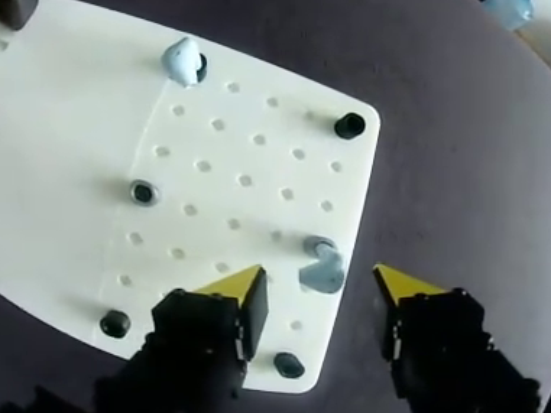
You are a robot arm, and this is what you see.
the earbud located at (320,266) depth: 4.4 inches
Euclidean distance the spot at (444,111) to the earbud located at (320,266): 5.7 inches
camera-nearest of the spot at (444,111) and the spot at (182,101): the spot at (182,101)
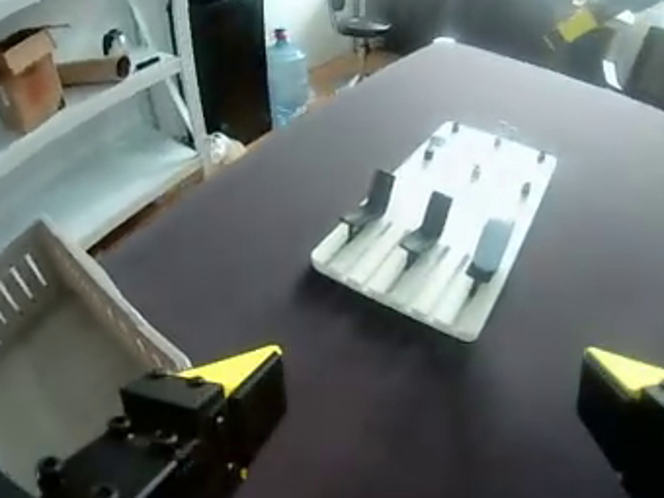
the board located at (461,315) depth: 12.1 inches
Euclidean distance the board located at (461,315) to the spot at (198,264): 9.4 inches
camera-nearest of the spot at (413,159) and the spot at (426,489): the spot at (426,489)
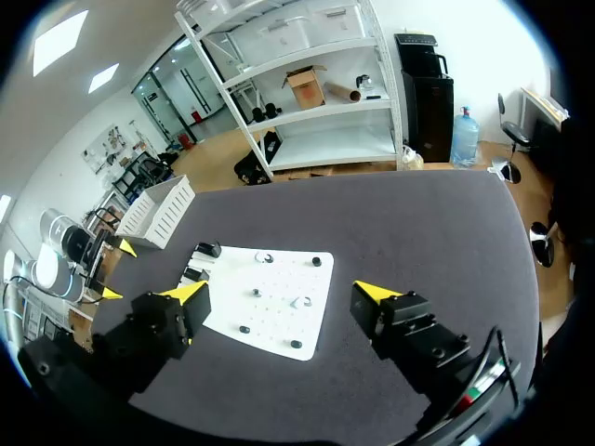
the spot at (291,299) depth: 10.2 inches
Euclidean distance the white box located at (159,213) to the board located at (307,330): 18.6 inches
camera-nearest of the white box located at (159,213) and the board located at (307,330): the board
